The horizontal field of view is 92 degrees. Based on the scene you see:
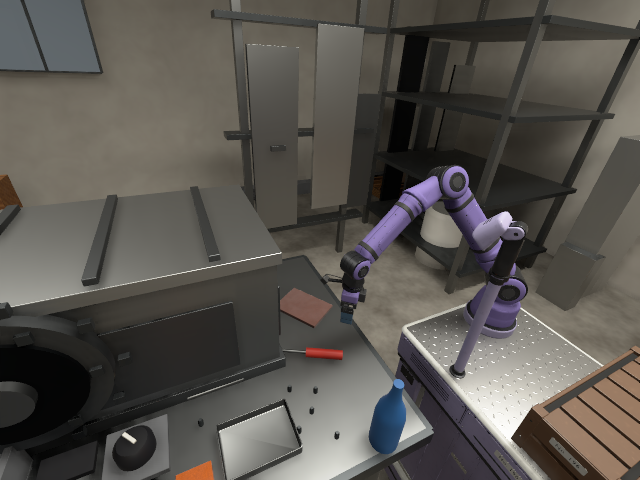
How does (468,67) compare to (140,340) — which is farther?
(468,67)

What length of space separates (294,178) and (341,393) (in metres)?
1.92

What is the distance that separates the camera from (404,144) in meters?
3.66

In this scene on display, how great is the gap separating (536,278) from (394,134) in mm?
2147

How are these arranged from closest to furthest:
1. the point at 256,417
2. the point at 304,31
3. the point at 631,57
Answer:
the point at 256,417, the point at 631,57, the point at 304,31

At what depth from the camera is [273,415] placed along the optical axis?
3.228 ft

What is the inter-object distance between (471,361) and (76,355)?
117.9 centimetres

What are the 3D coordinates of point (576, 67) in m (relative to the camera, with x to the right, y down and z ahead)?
(2.548, -1.713, 3.052)

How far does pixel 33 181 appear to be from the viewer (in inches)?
134.99

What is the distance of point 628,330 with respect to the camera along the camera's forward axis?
2585 mm

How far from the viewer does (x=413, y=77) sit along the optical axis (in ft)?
10.76

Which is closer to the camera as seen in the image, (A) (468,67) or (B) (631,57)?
(B) (631,57)

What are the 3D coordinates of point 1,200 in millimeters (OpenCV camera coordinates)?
(-2656, -329, 2563)

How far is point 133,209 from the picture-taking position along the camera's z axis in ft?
3.51

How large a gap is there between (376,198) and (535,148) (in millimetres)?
2074

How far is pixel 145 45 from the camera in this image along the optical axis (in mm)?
3271

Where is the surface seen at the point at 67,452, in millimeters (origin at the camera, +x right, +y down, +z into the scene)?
(-702, 591, 855)

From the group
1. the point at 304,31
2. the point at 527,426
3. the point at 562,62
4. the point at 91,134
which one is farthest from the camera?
the point at 304,31

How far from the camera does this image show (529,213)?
372.0 cm

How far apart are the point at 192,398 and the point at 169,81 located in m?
3.65

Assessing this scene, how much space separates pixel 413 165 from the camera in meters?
3.23

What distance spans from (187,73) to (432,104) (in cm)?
275.8

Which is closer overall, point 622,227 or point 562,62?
point 622,227
